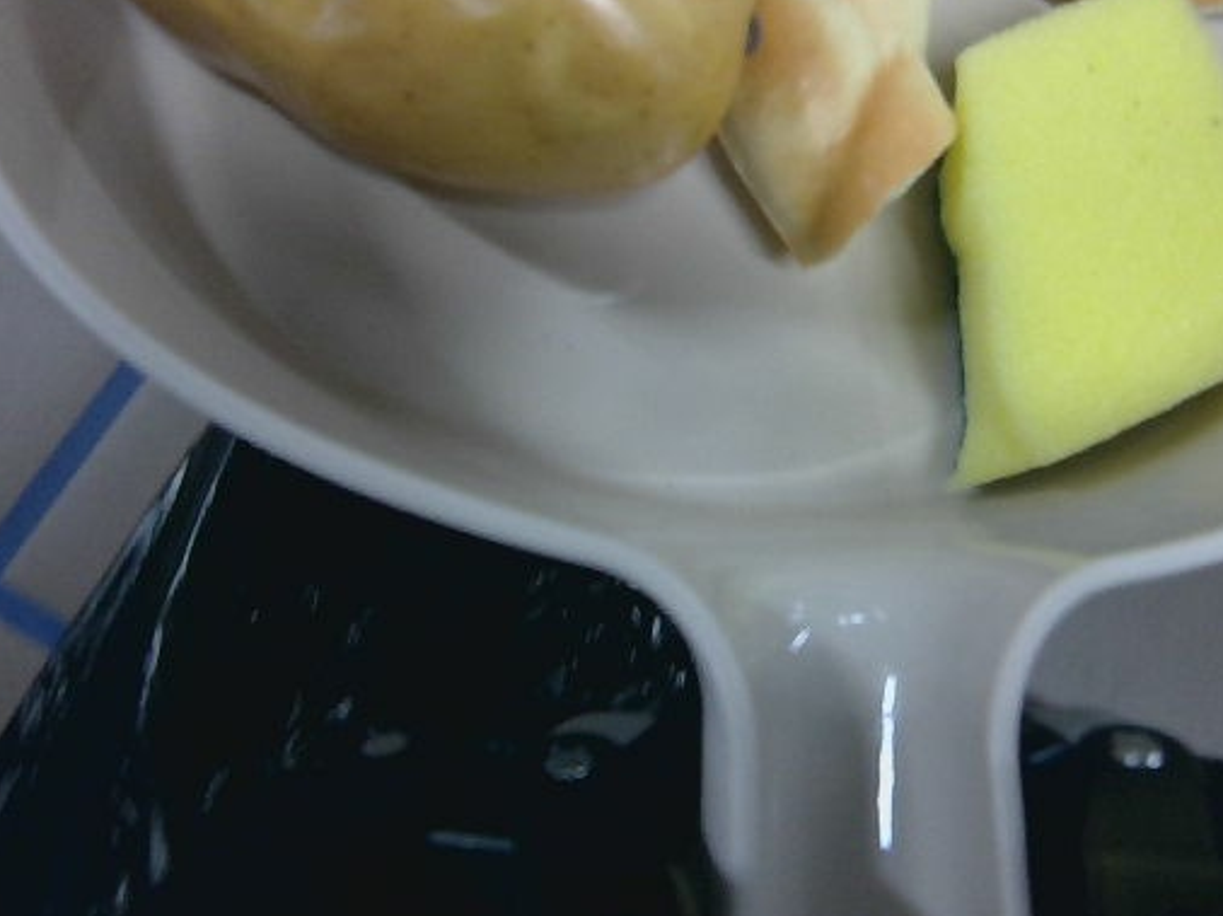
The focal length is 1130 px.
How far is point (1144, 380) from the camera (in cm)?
17.5
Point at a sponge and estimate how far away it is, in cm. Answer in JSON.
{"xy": [1134, 247], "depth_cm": 17.9}
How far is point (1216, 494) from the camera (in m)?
0.159
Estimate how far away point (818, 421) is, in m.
0.191
